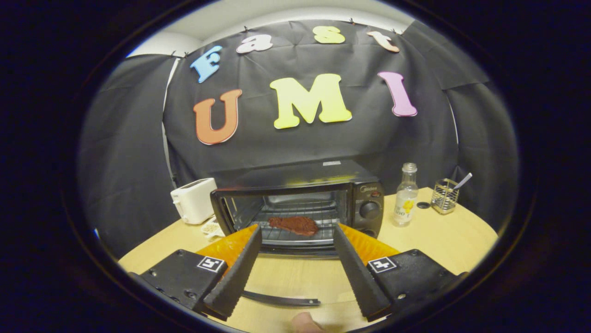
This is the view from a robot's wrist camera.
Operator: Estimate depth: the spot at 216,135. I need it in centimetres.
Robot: Close to 63.2 centimetres.
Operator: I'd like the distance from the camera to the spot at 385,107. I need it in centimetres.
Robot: That's 57.3 centimetres.
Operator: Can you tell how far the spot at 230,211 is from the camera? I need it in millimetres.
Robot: The depth is 327 millimetres.
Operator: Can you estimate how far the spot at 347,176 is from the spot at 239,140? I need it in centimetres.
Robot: Looks like 52.9 centimetres.
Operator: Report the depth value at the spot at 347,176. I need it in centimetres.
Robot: Around 28.3 centimetres.
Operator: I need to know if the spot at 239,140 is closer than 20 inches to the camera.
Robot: No.
